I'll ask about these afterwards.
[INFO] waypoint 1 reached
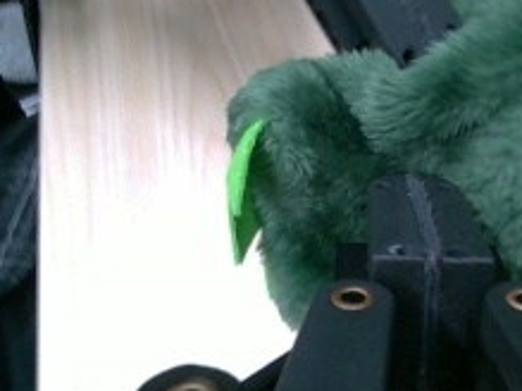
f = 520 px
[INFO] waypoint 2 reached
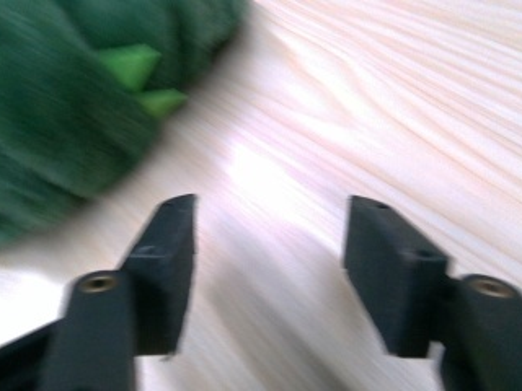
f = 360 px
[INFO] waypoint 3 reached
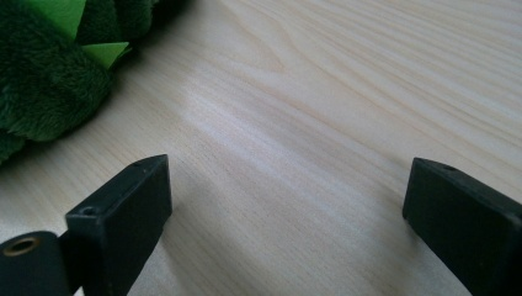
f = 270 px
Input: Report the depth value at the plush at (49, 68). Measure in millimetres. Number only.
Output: 96
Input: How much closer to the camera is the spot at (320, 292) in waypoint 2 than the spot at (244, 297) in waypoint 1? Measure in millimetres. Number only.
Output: 41
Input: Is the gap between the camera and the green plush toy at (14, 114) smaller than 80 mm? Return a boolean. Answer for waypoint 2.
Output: false
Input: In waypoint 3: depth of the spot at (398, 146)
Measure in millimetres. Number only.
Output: 113
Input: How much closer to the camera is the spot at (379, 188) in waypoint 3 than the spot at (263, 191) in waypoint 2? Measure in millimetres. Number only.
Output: 30
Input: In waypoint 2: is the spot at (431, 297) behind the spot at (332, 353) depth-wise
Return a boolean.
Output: false
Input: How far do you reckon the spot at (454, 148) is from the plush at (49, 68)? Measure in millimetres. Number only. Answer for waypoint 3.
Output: 162
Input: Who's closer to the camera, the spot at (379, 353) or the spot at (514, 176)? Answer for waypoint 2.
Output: spot at (379, 353)
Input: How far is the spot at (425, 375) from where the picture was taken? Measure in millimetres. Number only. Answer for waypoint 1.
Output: 76
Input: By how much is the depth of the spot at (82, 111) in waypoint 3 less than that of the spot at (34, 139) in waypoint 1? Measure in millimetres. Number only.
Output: 220
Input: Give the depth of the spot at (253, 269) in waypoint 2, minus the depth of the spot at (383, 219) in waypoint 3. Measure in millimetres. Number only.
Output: 21
